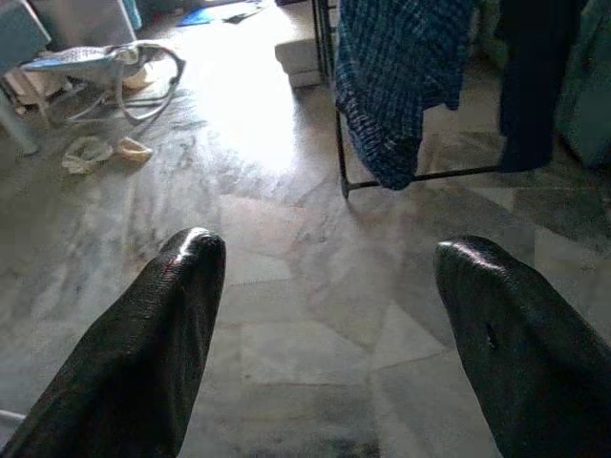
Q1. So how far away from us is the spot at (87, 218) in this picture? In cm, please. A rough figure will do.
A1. roughly 109 cm

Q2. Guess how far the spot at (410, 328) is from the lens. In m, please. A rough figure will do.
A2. roughly 0.76 m

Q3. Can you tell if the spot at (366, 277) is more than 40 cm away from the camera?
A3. yes

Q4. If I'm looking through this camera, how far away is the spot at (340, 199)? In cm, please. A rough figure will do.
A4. roughly 102 cm

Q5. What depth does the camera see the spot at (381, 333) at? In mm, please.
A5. roughly 756 mm

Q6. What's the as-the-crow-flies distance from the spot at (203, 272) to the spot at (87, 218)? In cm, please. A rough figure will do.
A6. roughly 117 cm

